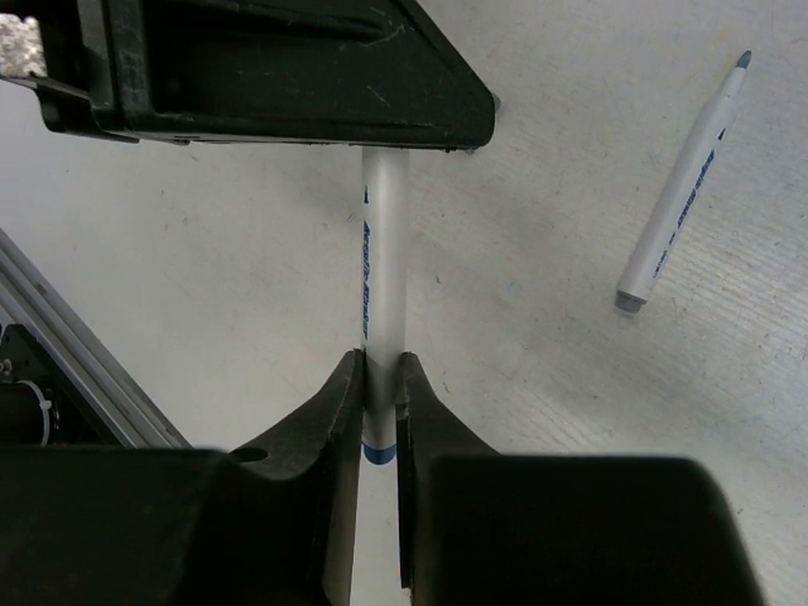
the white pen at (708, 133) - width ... 1.4 centimetres
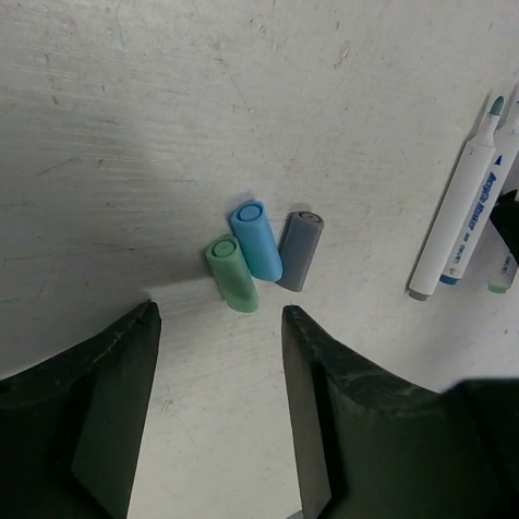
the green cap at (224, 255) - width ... 1.2 centimetres
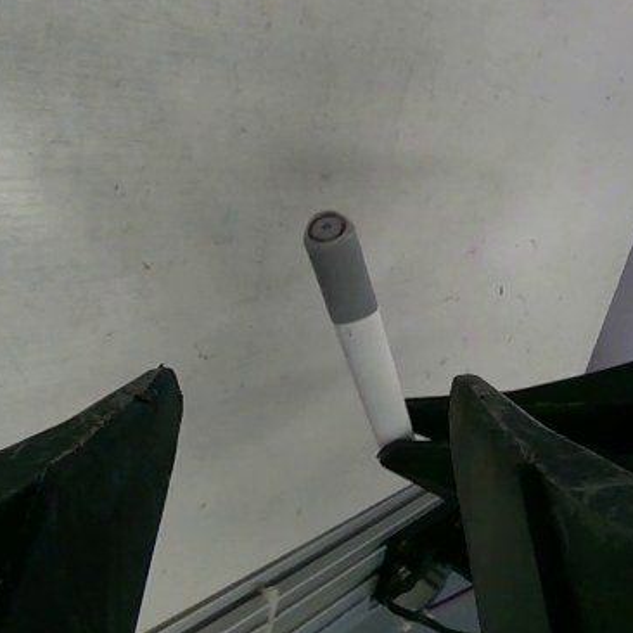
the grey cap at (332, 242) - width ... 1.2 centimetres
